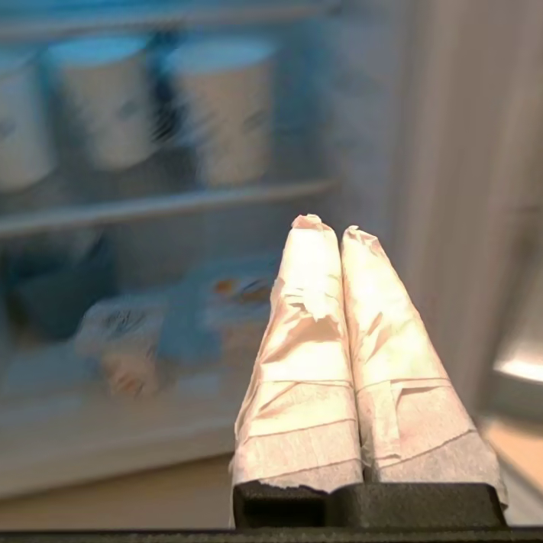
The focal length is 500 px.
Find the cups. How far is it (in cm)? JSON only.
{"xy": [221, 107], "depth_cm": 34.4}
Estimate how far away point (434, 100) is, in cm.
20.4
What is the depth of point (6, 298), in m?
0.428
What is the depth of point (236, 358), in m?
0.442
